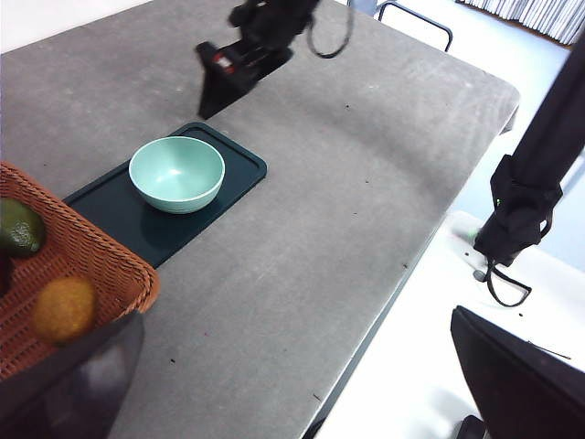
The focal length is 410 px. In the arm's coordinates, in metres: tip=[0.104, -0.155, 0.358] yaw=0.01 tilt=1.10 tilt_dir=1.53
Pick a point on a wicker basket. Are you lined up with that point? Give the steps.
Wicker basket: pixel (93, 250)
Where the gripper would land, going straight down: below the picture
Offset right in the picture: about -0.204 m
Offset up in the picture: about 0.228 m
Picture right, in the arm's axes = (cos(yaw), sin(yaw)) = (cos(0.01), sin(0.01)) = (1.000, 0.010)
Picture up, in the arm's axes = (-sin(yaw), cos(yaw)) = (-0.010, 1.000)
Move = offset right * picture right + offset up * picture up = -0.204 * (1.000, 0.010) + 0.228 * (-0.010, 1.000) = (-0.206, 0.226) m
Target = tip + move = (0.104, -0.155) + (-0.206, 0.226) = (-0.102, 0.071) m
Distance to move = sqrt((-0.206)^2 + 0.226^2) = 0.306 m
Lined up (within 0.02 m)? 0.306 >= 0.02, so no
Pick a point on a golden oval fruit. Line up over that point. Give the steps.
Golden oval fruit: pixel (64, 309)
Where the gripper would land, going straight down: below the picture
Offset right in the picture: about -0.205 m
Offset up in the picture: about 0.151 m
Picture right, in the arm's axes = (cos(yaw), sin(yaw)) = (cos(0.01), sin(0.01)) = (1.000, 0.010)
Picture up, in the arm's axes = (-sin(yaw), cos(yaw)) = (-0.010, 1.000)
Move = offset right * picture right + offset up * picture up = -0.205 * (1.000, 0.010) + 0.151 * (-0.010, 1.000) = (-0.207, 0.149) m
Target = tip + move = (0.104, -0.155) + (-0.207, 0.149) = (-0.103, -0.006) m
Distance to move = sqrt((-0.207)^2 + 0.149^2) = 0.255 m
Already lined up (within 0.02 m)? 0.255 >= 0.02, so no
